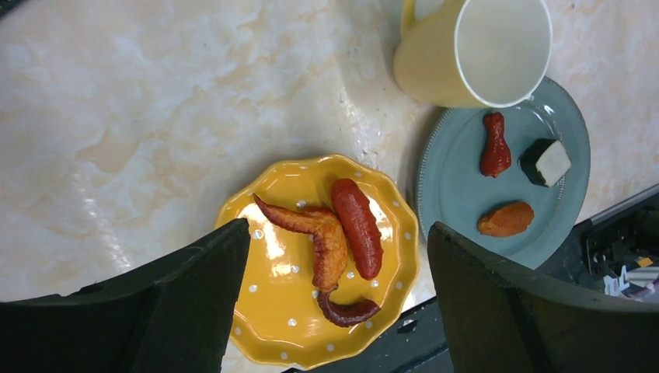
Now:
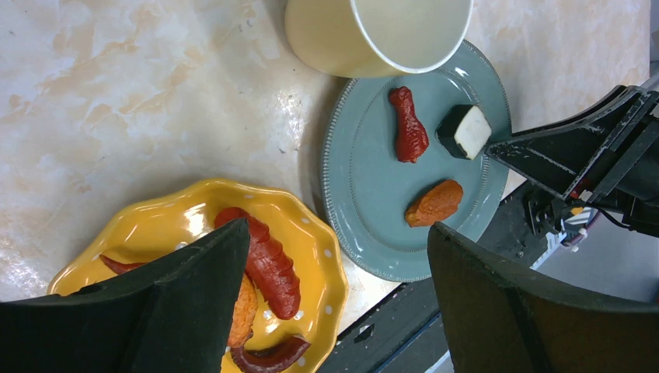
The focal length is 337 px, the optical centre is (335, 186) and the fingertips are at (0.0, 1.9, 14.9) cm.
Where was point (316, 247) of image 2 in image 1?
[398, 229]
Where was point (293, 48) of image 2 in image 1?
[395, 75]
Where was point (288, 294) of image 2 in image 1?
[373, 257]
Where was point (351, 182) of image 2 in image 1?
[440, 183]
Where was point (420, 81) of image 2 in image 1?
[511, 114]
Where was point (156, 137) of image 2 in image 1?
[275, 126]
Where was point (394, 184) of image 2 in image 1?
[474, 194]
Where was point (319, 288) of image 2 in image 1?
[394, 265]
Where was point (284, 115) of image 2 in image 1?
[370, 123]
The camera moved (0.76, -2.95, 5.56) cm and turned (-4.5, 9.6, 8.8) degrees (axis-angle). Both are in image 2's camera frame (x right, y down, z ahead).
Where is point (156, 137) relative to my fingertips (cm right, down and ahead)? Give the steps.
In image 1: (275, 126)
Lens distortion: small
With the camera's turn undone = (275, 126) rotated by (4.5, -9.6, -8.8) degrees = (202, 110)
Disparity in x = 202 - 156 = 46 px
Pixels from centre = 202 - 335 = -133 px
Depth = (focal length * move right - pixels from centre * move ahead) / disparity = (337 * 0.76 - (-133) * 5.56) / 46 = (256.12 - (-739.48)) / 46 = 995.6 / 46 = 21.6 cm
Right of the camera = (x - centre x) * depth / focal length = (156 - 335) * 21.6 / 337 = -11.5 cm
Down from the camera = (y - centre y) * depth / focal length = (137 - 186) * 21.6 / 337 = -3.1 cm
Offset = (right, down, depth) - fingertips = (-11.5, -3.1, 21.6) - (0.0, 1.9, 14.9) = (-11.5, -5.0, 6.7) cm
Between the fingers? no
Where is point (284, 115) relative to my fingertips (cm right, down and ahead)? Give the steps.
In image 1: (370, 123)
Lens distortion: small
With the camera's turn undone = (370, 123) rotated by (4.5, -9.6, -8.8) degrees = (301, 95)
Disparity in y = 95 - 115 = -20 px
Pixels from centre = 95 - 186 = -91 px
Depth = (focal length * move down - pixels from centre * move ahead) / disparity = (337 * (-2.95) - (-91) * 5.56) / (-20) = (-994.15 - (-505.96)) / (-20) = -488.19 / (-20) = 24.4 cm
Right of the camera = (x - centre x) * depth / focal length = (284 - 335) * 24.4 / 337 = -3.7 cm
Down from the camera = (y - centre y) * depth / focal length = (115 - 186) * 24.4 / 337 = -5.1 cm
Offset = (right, down, depth) - fingertips = (-3.7, -5.1, 24.4) - (0.0, 1.9, 14.9) = (-3.7, -7.0, 9.5) cm
Between the fingers? no
